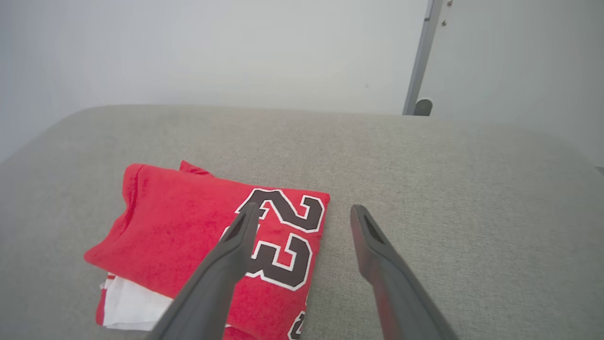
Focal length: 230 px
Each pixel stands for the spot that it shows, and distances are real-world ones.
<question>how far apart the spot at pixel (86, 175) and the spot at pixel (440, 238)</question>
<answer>approximately 49.6 cm</answer>
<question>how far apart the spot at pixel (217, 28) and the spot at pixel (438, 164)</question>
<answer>approximately 59.1 cm</answer>
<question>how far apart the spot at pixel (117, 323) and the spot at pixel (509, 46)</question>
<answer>approximately 83.4 cm</answer>
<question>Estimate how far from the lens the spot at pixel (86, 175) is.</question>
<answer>approximately 35.8 cm</answer>
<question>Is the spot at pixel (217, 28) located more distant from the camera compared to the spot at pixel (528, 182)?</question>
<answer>yes</answer>
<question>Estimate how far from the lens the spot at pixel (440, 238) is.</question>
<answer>approximately 23.5 cm</answer>
